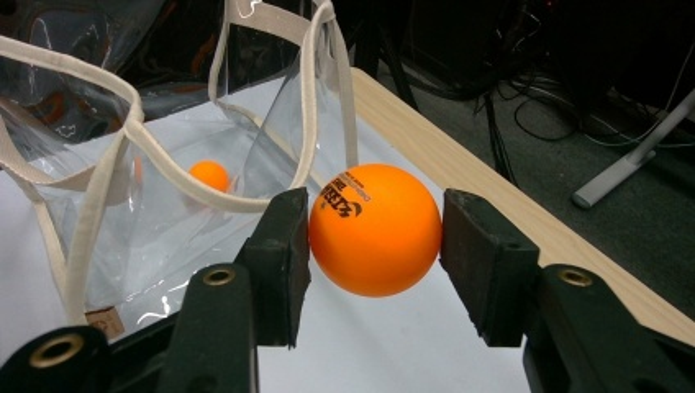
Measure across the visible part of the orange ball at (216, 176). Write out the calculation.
Actual span: about 4.0 cm
Edge pixels: (194, 164), (230, 183)
Span in pixels = sqrt((230 - 194)^2 + (183 - 164)^2) = 41 px
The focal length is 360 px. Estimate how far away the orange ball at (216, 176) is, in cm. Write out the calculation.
Depth = focal length * actual span / span in pixels = 360 * 4.0 / 41 = 35.1 cm
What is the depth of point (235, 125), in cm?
44.7
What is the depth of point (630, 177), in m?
1.35
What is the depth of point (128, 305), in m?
0.30
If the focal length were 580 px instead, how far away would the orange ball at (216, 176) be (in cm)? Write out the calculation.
Depth = focal length * actual span / span in pixels = 580 * 4.0 / 41 = 56.6 cm
